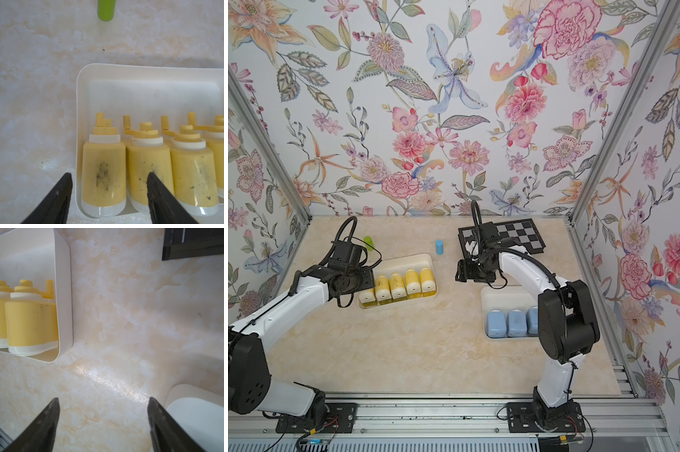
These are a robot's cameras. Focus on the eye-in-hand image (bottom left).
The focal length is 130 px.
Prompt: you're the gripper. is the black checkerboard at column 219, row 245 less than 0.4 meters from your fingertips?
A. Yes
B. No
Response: A. Yes

